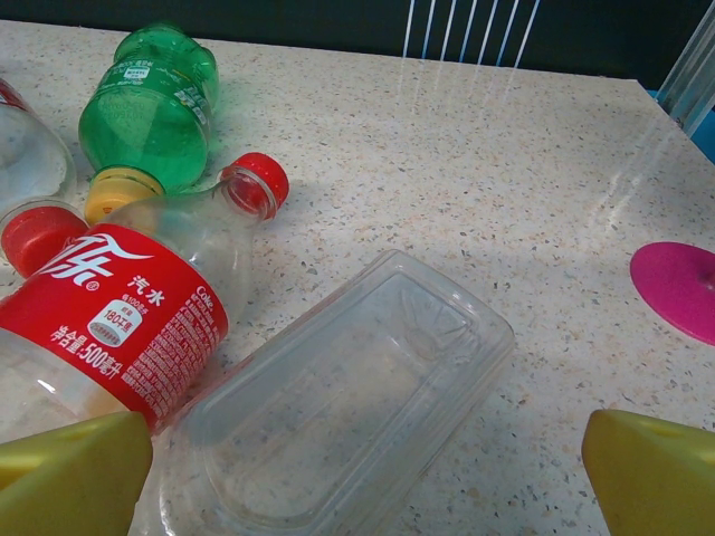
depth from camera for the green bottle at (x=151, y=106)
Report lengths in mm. 211 mm
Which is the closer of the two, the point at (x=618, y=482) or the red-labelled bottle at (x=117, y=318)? the point at (x=618, y=482)
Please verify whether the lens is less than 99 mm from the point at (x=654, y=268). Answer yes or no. no
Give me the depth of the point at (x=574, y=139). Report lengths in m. 0.334 m
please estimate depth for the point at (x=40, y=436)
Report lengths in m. 0.078 m
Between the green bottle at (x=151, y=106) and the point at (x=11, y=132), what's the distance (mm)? 60 mm
